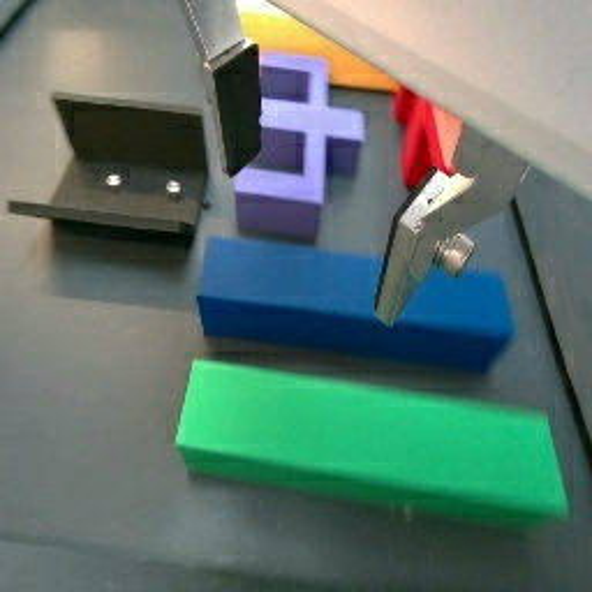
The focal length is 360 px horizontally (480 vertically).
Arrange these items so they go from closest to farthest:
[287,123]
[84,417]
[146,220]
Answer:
[84,417] → [146,220] → [287,123]

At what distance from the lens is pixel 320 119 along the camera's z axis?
0.318 m

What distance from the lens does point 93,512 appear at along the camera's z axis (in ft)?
0.654

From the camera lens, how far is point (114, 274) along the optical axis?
0.271m

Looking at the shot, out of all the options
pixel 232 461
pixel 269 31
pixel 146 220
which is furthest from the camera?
pixel 269 31

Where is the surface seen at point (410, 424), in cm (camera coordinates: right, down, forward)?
(6.5, 5.2, 19.3)

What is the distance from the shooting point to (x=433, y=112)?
0.878ft

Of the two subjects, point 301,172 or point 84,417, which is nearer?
point 84,417

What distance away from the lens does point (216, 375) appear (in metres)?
0.200

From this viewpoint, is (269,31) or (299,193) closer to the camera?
(299,193)

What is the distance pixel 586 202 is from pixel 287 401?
262 mm

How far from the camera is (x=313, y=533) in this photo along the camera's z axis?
0.201m

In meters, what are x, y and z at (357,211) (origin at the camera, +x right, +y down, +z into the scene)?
(0.059, -0.055, 0.313)

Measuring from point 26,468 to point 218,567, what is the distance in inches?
4.76

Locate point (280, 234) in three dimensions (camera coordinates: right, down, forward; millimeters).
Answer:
(-7, -38, 297)

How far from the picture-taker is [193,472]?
212mm

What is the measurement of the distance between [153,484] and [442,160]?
24.1 centimetres

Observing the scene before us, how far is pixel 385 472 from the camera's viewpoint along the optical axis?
0.182 meters

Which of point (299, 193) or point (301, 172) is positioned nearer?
point (299, 193)

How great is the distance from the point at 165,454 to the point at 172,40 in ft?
1.193

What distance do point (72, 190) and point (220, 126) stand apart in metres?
0.202

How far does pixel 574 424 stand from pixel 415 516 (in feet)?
0.409

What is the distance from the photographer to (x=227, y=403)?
0.633 feet
